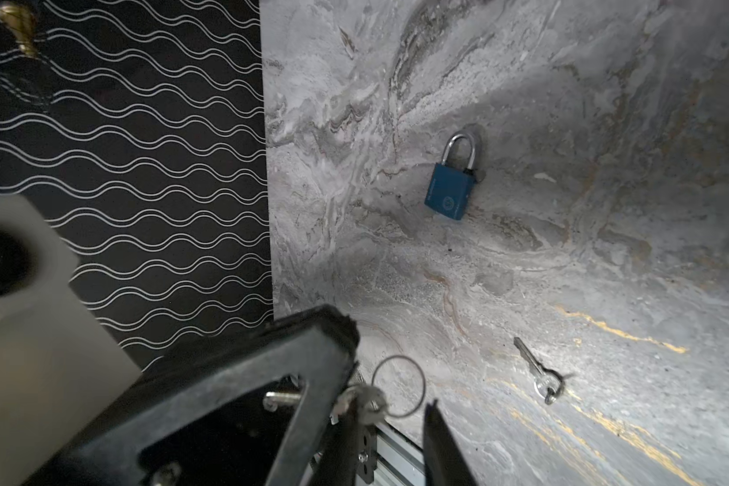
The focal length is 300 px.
**Question:** Coming at the blue padlock @ (452, 190) from the side nearest the gripper: is that from the left or right in the image?
A) right B) left
**Answer:** B

**Question:** If the photo were rotated 90 degrees clockwise, which would be further left: the ringed key @ (364, 401) or the blue padlock @ (452, 190)?
A) the blue padlock B) the ringed key
**Answer:** B

**Question:** When rendering a z-buffer whose values increase with distance from the camera, which has the smaller value, the blue padlock @ (452, 190) or the ringed key @ (364, 401)?
A) the ringed key B) the blue padlock
**Answer:** A

**Question:** Should the photographer's focus distance for the ringed key @ (364, 401) be set farther or nearer compared with that for the blue padlock @ (452, 190)?
A) nearer B) farther
**Answer:** A

